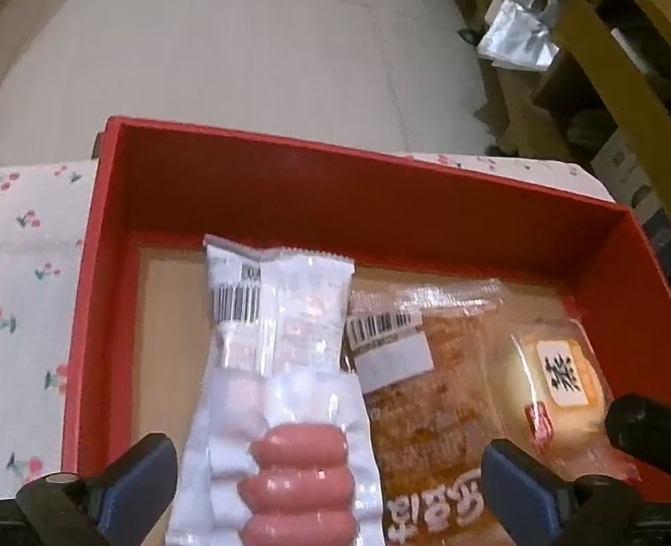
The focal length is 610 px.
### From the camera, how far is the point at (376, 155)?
Relative to the camera, the point at (376, 155) sits at a depth of 0.273 m.

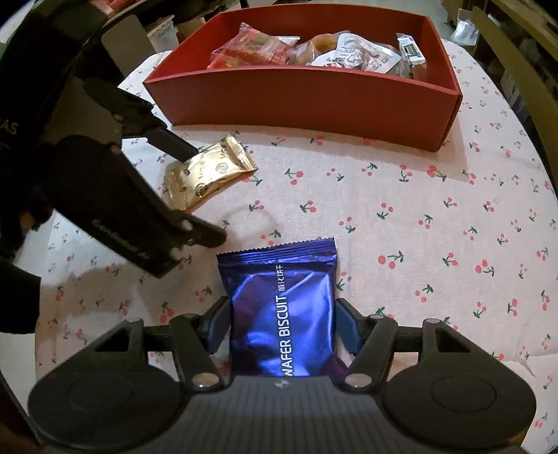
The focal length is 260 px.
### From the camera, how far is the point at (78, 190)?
Relative to the camera, the point at (78, 190) sits at a depth of 0.090 m.

